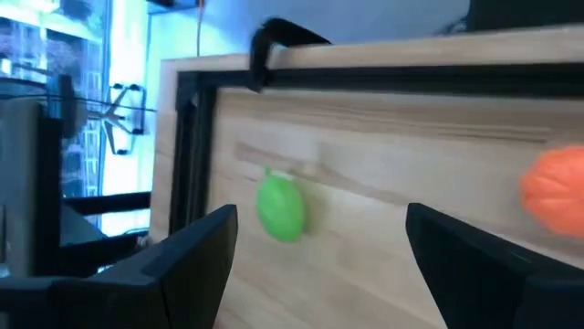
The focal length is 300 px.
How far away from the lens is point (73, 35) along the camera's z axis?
246.8 cm

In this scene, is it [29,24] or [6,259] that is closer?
[6,259]

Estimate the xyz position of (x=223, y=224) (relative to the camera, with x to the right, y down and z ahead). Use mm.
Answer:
(-22, 17, 89)

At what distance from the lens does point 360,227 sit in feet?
0.92

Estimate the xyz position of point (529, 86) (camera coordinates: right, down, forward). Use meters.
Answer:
(0.153, -0.053, 0.194)

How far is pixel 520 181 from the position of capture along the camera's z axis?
201 millimetres

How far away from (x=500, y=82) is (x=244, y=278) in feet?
1.15

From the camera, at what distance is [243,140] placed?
38.5 centimetres

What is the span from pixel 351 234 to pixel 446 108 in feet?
0.46

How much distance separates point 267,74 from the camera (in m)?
0.33

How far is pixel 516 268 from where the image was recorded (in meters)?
0.06

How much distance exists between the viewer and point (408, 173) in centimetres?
25.0

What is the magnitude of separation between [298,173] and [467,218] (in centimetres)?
16.7

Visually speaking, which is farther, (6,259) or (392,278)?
(6,259)

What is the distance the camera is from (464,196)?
0.22 metres

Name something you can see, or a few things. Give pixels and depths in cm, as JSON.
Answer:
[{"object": "orange fruit", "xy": [552, 194], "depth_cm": 16.4}]

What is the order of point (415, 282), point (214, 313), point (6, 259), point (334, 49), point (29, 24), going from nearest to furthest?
point (214, 313) → point (415, 282) → point (334, 49) → point (6, 259) → point (29, 24)

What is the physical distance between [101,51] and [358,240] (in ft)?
10.19
